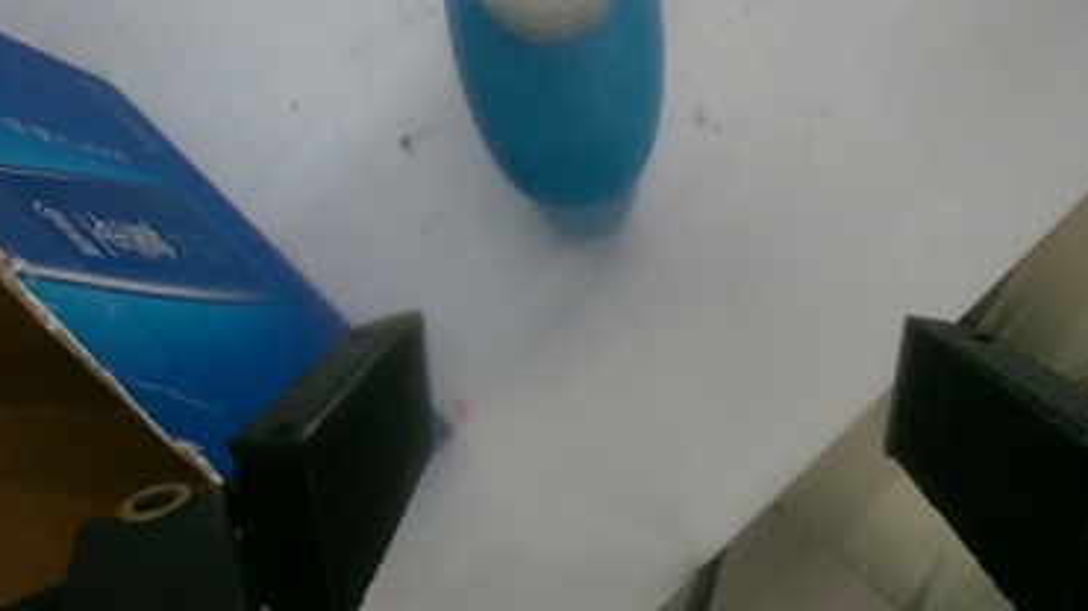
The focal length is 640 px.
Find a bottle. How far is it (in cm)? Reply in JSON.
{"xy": [563, 89], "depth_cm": 14.4}
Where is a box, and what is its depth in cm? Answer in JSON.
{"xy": [136, 286], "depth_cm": 19.6}
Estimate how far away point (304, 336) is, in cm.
27.0
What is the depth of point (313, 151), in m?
0.314
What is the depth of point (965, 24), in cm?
30.4
